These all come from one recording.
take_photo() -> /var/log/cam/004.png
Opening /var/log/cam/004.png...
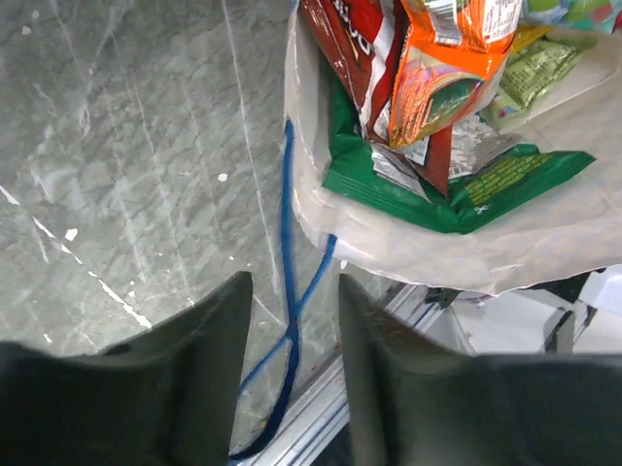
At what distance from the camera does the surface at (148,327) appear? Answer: 0.295 meters.
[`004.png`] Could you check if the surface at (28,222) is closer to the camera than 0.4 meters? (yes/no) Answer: Yes.
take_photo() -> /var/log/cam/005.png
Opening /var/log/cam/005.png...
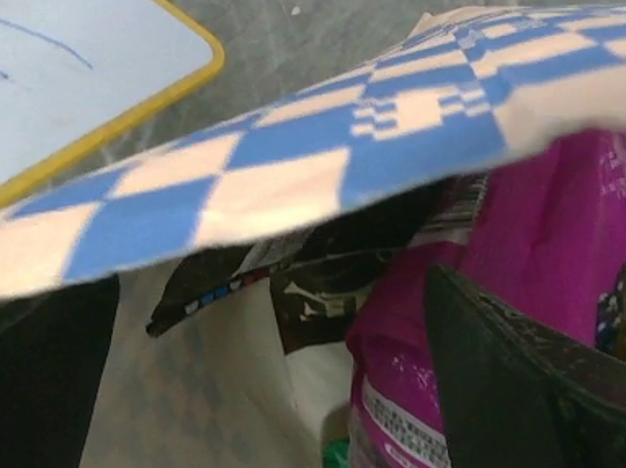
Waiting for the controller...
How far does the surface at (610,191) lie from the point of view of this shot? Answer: 0.211 meters.
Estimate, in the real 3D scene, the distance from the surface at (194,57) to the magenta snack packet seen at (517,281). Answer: 0.194 meters.
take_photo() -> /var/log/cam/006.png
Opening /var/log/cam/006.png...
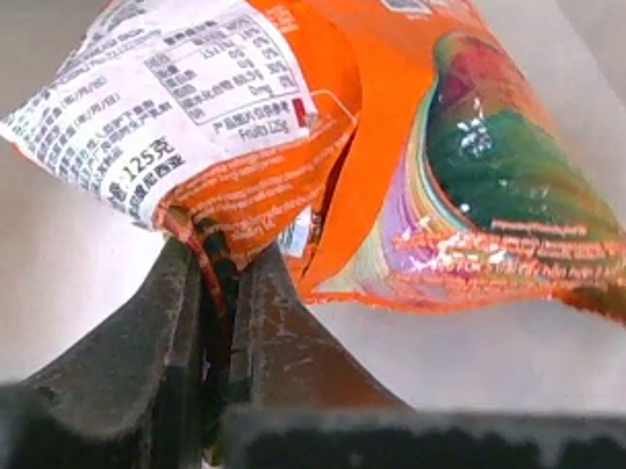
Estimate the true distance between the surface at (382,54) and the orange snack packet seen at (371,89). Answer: 0.007 meters.
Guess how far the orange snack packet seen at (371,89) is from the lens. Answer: 0.135 meters.
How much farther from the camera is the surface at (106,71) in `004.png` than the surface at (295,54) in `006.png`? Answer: 0.109 meters.
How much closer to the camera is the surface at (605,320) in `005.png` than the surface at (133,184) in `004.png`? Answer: 0.045 meters.
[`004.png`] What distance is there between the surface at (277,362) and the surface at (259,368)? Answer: 0.021 meters.
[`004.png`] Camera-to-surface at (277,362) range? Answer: 0.379 meters.
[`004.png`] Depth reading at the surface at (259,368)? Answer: 0.367 meters.
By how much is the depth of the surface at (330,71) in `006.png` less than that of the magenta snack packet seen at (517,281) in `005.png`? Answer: 0.052 meters.
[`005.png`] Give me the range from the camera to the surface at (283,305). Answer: 0.311 meters.
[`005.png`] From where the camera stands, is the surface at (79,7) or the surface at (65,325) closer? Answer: The surface at (65,325).
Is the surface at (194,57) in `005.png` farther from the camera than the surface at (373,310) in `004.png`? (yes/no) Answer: Yes.
